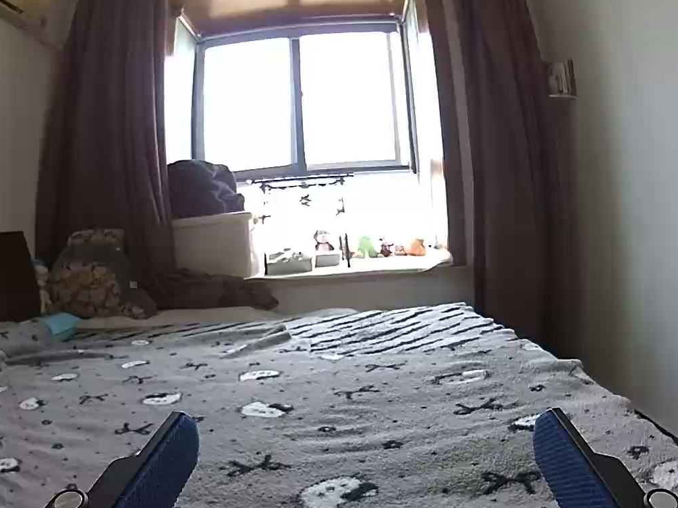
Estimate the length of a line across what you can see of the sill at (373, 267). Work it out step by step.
Physical size ≈ 87.0 cm
Opposite edges: (265, 281), (451, 258)
Apparent size = √((451 − 265)² + (281 − 258)²) = 187 px
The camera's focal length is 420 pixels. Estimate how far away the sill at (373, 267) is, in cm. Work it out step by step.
Depth = focal length × physical size / apparent size = 420 × 87.0 / 187 = 195.4 cm
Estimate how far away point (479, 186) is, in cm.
178.5
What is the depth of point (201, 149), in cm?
244.5
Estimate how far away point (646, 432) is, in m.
0.51
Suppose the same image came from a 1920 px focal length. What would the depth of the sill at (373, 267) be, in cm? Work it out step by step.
Depth = focal length × physical size / apparent size = 1920 × 87.0 / 187 = 893.3 cm
